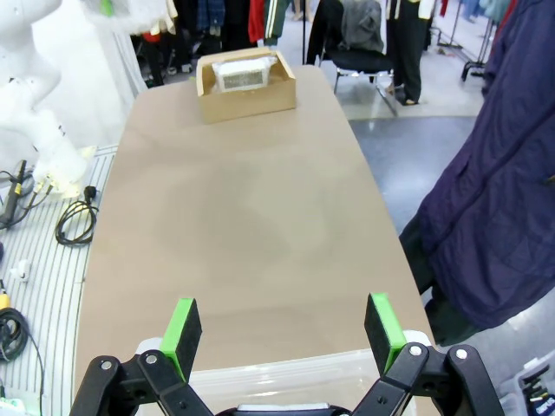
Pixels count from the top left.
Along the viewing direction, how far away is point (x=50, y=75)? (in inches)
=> 26.1 in.
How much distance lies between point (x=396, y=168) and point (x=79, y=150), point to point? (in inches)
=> 68.6 in.
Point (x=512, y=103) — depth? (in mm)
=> 374 mm.
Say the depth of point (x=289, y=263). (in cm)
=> 53.0 cm.
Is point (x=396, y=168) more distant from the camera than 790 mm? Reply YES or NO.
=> YES.
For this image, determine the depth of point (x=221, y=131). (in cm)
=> 75.3 cm.
